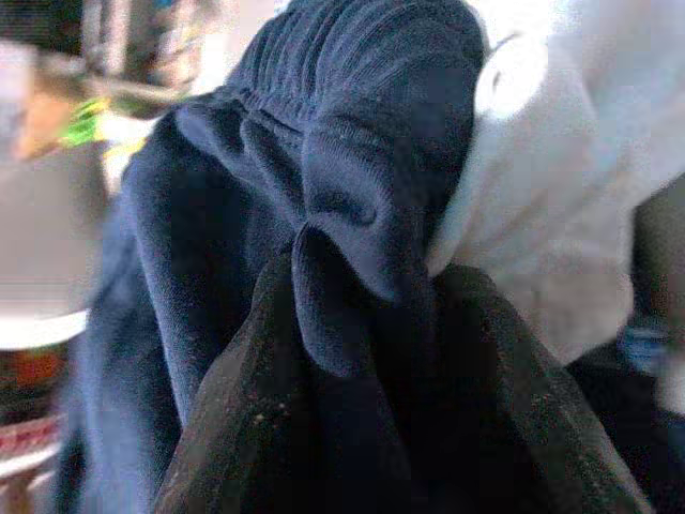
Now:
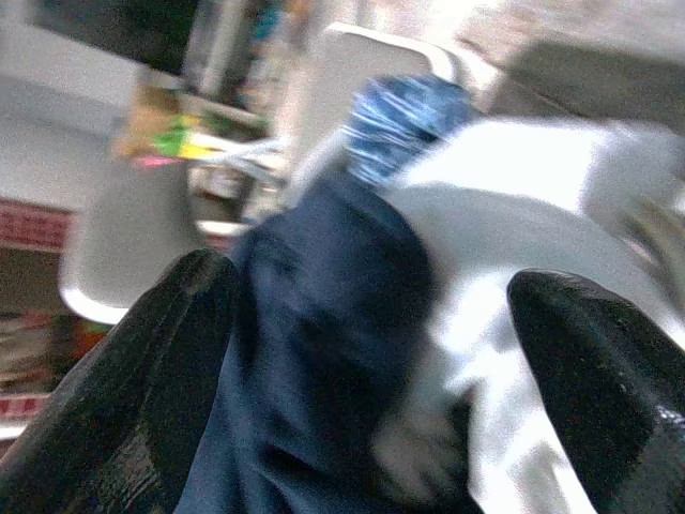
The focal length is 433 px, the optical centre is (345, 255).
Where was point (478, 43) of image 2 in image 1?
out of view
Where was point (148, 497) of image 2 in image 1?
on the gripper
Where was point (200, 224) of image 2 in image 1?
hidden
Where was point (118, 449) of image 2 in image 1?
on the gripper
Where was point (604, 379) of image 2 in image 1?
on the gripper
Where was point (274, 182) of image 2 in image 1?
hidden
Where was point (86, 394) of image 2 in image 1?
on the gripper
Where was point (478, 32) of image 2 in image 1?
out of view
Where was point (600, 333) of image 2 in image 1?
on the gripper
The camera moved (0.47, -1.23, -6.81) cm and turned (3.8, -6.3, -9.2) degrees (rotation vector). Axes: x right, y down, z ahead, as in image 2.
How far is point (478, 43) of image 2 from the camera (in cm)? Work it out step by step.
Match in image 1: out of view, so can't triangulate
Depth ≈ 101.8 cm
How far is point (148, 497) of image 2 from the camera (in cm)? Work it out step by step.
Match in image 1: it moves with the camera, so can't triangulate
Depth ≈ 6.1 cm
